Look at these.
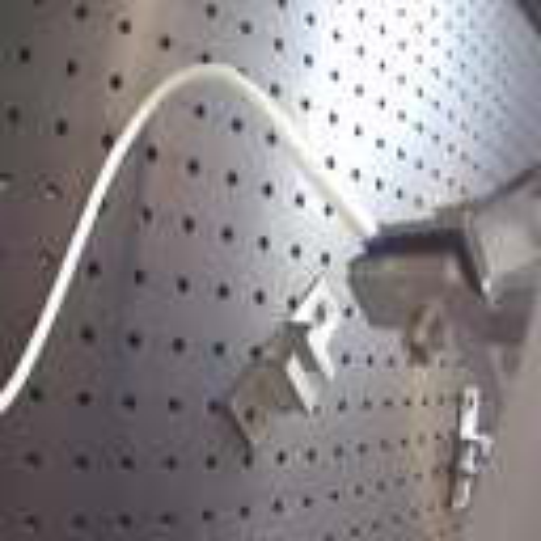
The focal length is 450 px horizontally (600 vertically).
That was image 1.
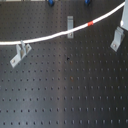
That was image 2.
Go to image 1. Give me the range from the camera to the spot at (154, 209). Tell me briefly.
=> Close to 0.221 meters.
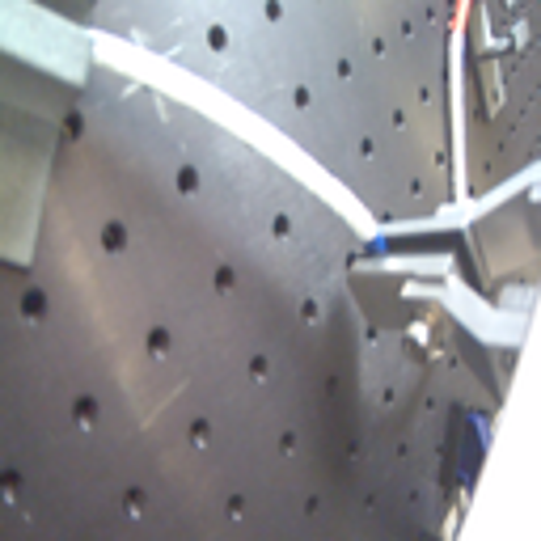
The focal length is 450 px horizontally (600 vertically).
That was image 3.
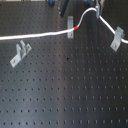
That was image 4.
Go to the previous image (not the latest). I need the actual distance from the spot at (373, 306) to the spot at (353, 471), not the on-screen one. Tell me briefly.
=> approx 0.064 meters
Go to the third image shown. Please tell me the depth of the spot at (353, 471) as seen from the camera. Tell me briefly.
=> Approximately 0.172 meters.
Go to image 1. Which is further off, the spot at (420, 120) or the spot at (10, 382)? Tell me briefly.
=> It would be the spot at (420, 120).
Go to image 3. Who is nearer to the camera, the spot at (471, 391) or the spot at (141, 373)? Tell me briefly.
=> The spot at (141, 373) is nearer.
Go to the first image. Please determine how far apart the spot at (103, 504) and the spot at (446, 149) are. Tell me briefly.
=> Straight line: 0.340 meters.
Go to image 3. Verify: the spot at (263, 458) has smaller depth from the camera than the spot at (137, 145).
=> No.
